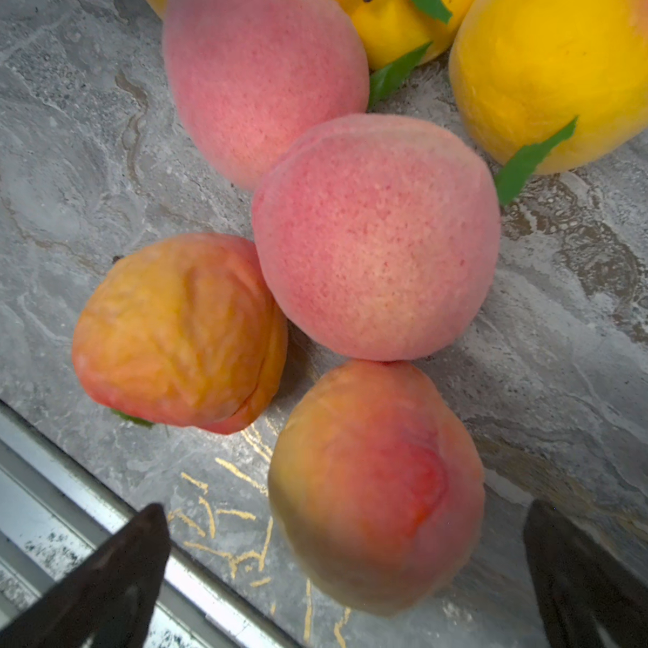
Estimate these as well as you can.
Query: sideways and vertical correction to aim the gripper at the orange-red peach?
Result: Right by 0.5 cm / up by 1.4 cm
